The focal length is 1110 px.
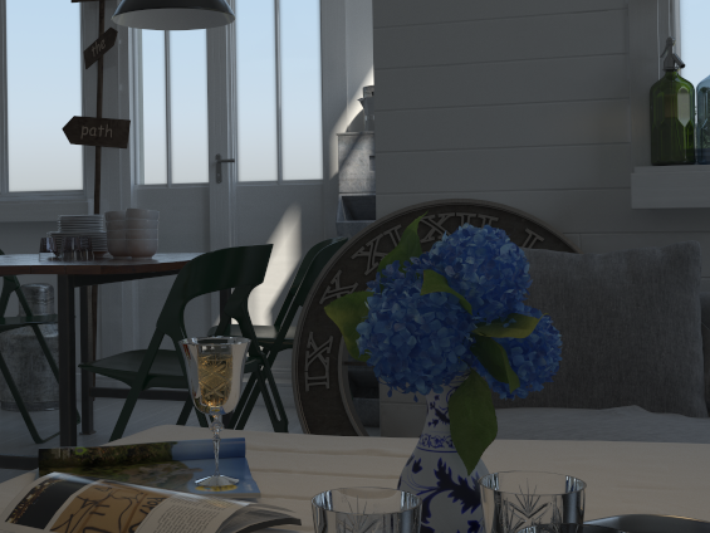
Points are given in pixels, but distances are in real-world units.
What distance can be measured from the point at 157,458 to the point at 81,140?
5.30 meters

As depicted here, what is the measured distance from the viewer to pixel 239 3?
261 inches

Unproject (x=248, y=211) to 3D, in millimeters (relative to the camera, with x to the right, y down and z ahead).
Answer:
(-641, -328, 6656)

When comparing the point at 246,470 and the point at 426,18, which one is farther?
the point at 426,18

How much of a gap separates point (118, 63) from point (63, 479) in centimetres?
574

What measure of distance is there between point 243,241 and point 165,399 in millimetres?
1444

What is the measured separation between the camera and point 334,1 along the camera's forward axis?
640 centimetres

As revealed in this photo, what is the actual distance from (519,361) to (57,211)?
593 centimetres

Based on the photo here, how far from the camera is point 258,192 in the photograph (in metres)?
6.64

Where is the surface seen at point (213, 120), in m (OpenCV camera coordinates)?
(-0.85, -0.88, 6.62)

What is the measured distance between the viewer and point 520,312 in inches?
47.8

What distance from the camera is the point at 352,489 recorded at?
1.01 metres

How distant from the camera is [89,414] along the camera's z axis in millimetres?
5616

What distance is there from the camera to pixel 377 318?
3.75 feet

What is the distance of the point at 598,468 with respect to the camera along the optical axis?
165cm

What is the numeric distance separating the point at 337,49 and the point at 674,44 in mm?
3038

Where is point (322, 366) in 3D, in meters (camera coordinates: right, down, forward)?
(-0.12, 0.35, 3.93)

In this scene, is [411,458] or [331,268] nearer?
[411,458]

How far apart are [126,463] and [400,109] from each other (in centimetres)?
254

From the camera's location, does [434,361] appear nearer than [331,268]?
Yes

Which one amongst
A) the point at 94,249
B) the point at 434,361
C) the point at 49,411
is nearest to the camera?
the point at 434,361

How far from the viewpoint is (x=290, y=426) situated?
19.1ft

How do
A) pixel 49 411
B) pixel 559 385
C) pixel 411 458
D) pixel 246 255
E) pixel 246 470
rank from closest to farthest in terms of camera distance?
pixel 411 458
pixel 246 470
pixel 559 385
pixel 246 255
pixel 49 411
